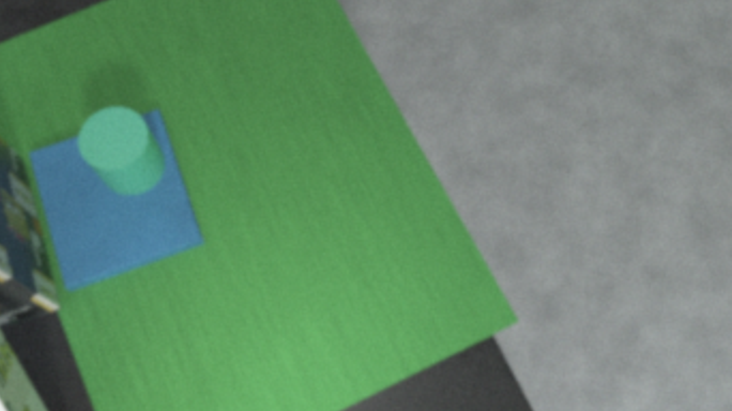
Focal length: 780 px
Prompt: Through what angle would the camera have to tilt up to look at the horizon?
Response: 68°

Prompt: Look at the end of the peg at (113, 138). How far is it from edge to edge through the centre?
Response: 3.7 cm

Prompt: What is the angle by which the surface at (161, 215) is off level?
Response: 0°

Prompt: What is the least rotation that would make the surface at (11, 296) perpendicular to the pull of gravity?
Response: 90°

